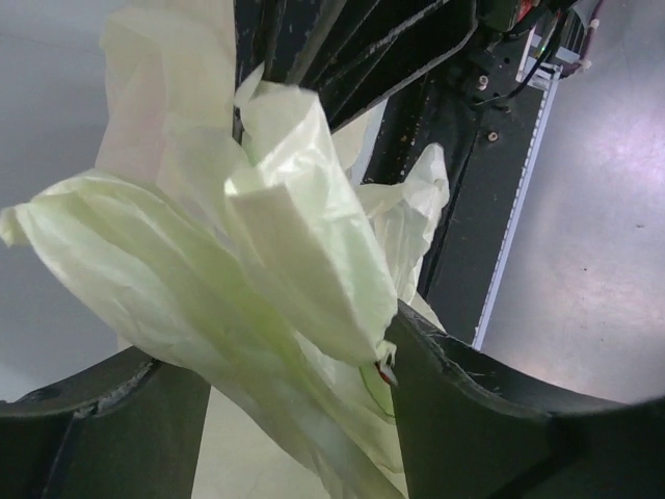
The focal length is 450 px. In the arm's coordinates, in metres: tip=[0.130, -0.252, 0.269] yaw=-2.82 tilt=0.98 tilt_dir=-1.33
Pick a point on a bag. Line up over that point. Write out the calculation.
Bag: at (275, 239)
Going straight down, the gripper lands at: (298, 307)
Error right in the image: about -0.012 m
Error up in the image: about 0.015 m
Image right, in the arm's axes = (cos(yaw), sin(yaw)) = (cos(-2.82), sin(-2.82)) = (-0.949, -0.316)
Image up, in the arm's axes = (-sin(yaw), cos(yaw)) = (0.316, -0.949)
Move = error right * image right + error up * image up = -0.012 * (-0.949, -0.316) + 0.015 * (0.316, -0.949) = (0.016, -0.010) m
Target = tip + move = (0.130, -0.252) + (0.016, -0.010) = (0.146, -0.262) m
Distance to move = sqrt(0.016^2 + (-0.010)^2) = 0.019 m
Lined up to begin with (within 0.02 m)? 0.019 < 0.02, so yes
